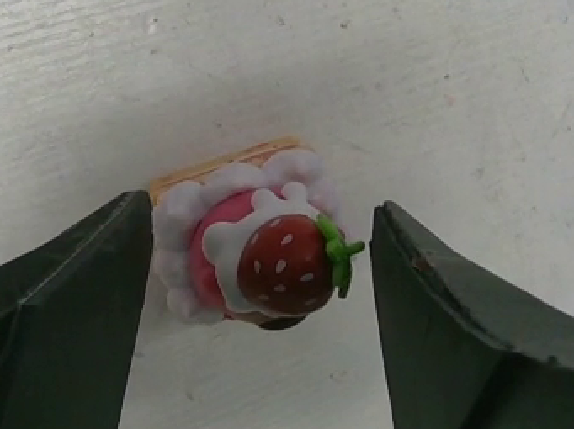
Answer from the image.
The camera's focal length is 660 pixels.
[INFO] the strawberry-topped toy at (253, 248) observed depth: 13.7 centimeters
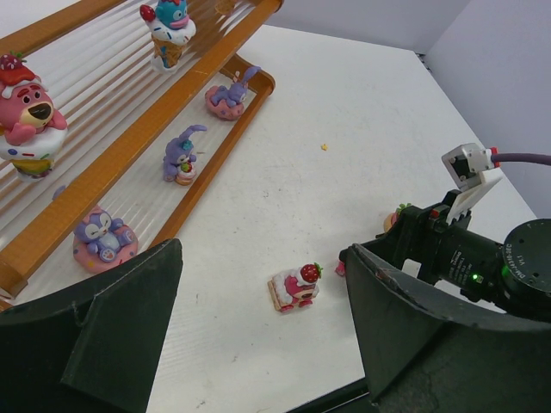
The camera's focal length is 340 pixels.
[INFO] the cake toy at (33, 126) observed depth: 18.4 centimeters
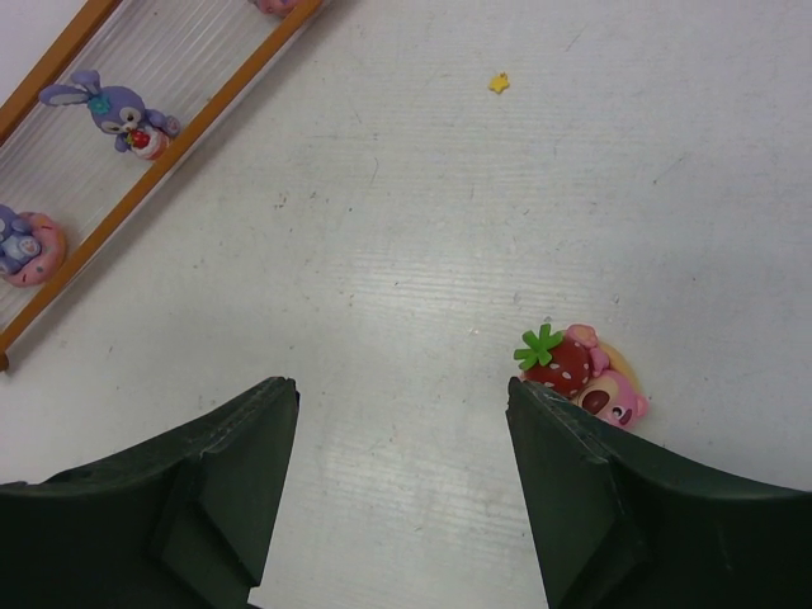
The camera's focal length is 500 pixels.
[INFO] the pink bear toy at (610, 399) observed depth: 23.2 centimeters
